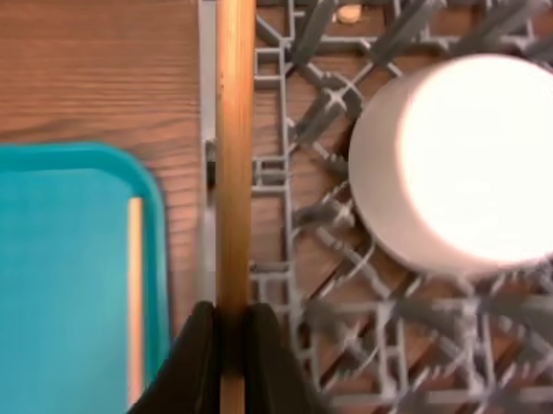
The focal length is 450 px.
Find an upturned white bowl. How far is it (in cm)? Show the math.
Location: (478, 159)
Edge pixels: (452, 59), (500, 271)
Size in pixels = √((500 − 452)² + (271 − 59)²) = 217 px
Real size ≈ 10.1 cm
Distance = focal length × real size / size in pixels = 450 × 10.1 / 217 = 20.9 cm
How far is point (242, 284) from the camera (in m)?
0.087
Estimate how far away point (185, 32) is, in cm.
31.1
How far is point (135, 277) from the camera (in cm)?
27.9
